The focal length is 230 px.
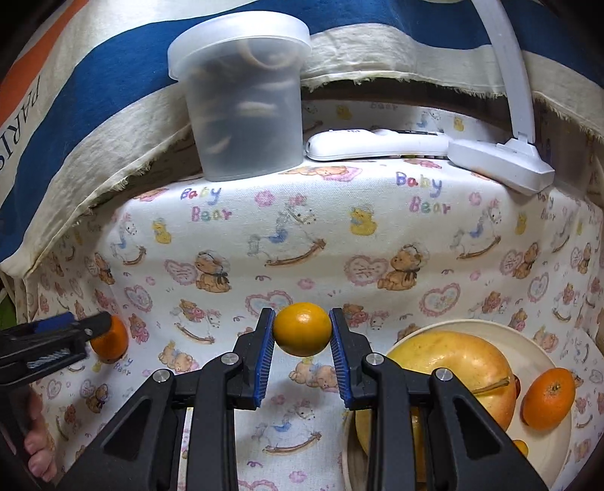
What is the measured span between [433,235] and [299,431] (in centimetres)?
15.6

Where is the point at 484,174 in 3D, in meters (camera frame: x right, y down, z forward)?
(0.127, -0.056, 0.118)

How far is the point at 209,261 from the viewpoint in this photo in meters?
0.145

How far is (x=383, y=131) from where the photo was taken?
15.7cm

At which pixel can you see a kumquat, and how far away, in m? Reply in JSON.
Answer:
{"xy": [302, 329], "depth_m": 0.099}

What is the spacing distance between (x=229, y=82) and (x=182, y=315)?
0.180 metres

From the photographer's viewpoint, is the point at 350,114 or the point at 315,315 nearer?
the point at 315,315

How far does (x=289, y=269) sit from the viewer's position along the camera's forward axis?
14.5cm

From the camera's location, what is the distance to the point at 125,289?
0.559 feet

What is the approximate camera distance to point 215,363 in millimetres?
73

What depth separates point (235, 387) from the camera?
0.067 meters

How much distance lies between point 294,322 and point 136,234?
133mm

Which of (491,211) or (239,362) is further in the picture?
(491,211)

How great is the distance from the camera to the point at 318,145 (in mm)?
150

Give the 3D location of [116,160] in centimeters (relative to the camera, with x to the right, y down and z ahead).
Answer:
(-12.8, -6.5, 11.1)

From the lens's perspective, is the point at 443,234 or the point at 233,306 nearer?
the point at 443,234

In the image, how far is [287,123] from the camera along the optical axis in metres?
0.129

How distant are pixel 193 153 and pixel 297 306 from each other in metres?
0.196

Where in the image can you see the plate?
(526, 365)
